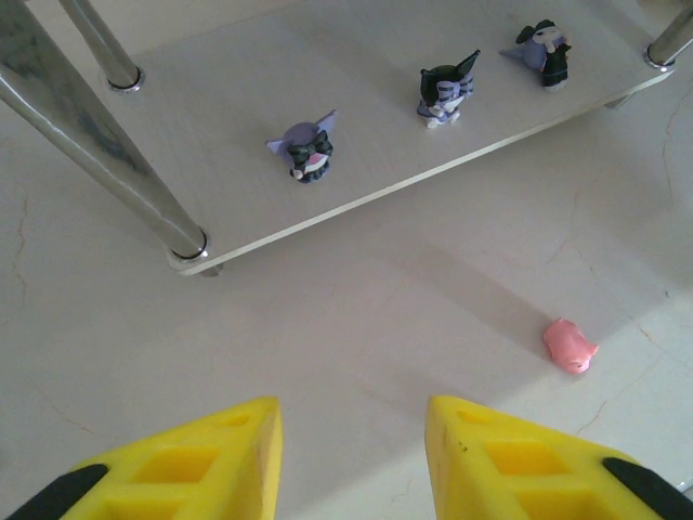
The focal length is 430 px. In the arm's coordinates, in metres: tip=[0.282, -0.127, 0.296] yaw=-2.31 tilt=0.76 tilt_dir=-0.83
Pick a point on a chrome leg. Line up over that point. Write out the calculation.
Chrome leg: pixel (126, 78)
Spot straight below the gripper: (327, 401)
Offset right in the image ≈ -0.167 m
Offset up in the image ≈ 0.253 m
Image right, in the arm's axes = (cos(yaw), sin(yaw)) = (cos(-2.31), sin(-2.31)) = (-0.674, -0.739)
Image up, in the arm's axes = (-sin(yaw), cos(yaw)) = (0.739, -0.674)
Move = offset right · image right + offset up · image up = -0.167 · (-0.674, -0.739) + 0.253 · (0.739, -0.674) = (0.300, -0.047) m
Goal = tip + move = (0.282, -0.127) + (0.300, -0.047) = (0.582, -0.174) m
Distance to move = √(0.300² + (-0.047)²) = 0.304 m
Lined up already (within 0.02 m)? 0.304 ≥ 0.02, so no
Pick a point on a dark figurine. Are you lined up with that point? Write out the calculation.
Dark figurine: pixel (545, 43)
Spot straight below the gripper: (327, 401)
Offset right in the image ≈ 0.181 m
Offset up in the image ≈ 0.285 m
Image right, in the arm's axes = (cos(yaw), sin(yaw)) = (cos(-2.31), sin(-2.31)) = (-0.674, -0.739)
Image up, in the arm's axes = (-sin(yaw), cos(yaw)) = (0.739, -0.674)
Move = offset right · image right + offset up · image up = 0.181 · (-0.674, -0.739) + 0.285 · (0.739, -0.674) = (0.089, -0.326) m
Goal = tip + move = (0.282, -0.127) + (0.089, -0.326) = (0.371, -0.453) m
Distance to move = √(0.089² + (-0.326)²) = 0.338 m
Lined up (within 0.02 m)? 0.338 ≥ 0.02, so no
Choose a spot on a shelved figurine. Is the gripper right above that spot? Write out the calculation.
Shelved figurine: pixel (446, 83)
Spot straight below the gripper: (327, 401)
Offset right in the image ≈ 0.086 m
Offset up in the image ≈ 0.225 m
Image right, in the arm's axes = (cos(yaw), sin(yaw)) = (cos(-2.31), sin(-2.31)) = (-0.674, -0.739)
Image up, in the arm's axes = (-sin(yaw), cos(yaw)) = (0.739, -0.674)
Move = offset right · image right + offset up · image up = 0.086 · (-0.674, -0.739) + 0.225 · (0.739, -0.674) = (0.108, -0.215) m
Goal = tip + move = (0.282, -0.127) + (0.108, -0.215) = (0.390, -0.342) m
Distance to move = √(0.108² + (-0.215)²) = 0.241 m
Lined up (within 0.02 m)? 0.241 ≥ 0.02, so no
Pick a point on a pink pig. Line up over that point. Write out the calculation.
Pink pig: pixel (571, 351)
Spot straight below the gripper: (327, 401)
Offset right in the image ≈ 0.208 m
Offset up in the image ≈ 0.038 m
Image right, in the arm's axes = (cos(yaw), sin(yaw)) = (cos(-2.31), sin(-2.31)) = (-0.674, -0.739)
Image up, in the arm's axes = (-sin(yaw), cos(yaw)) = (0.739, -0.674)
Move = offset right · image right + offset up · image up = 0.208 · (-0.674, -0.739) + 0.038 · (0.739, -0.674) = (-0.112, -0.179) m
Goal = tip + move = (0.282, -0.127) + (-0.112, -0.179) = (0.170, -0.306) m
Distance to move = √((-0.112)² + (-0.179)²) = 0.211 m
Lined up already (within 0.02 m)? 0.211 ≥ 0.02, so no
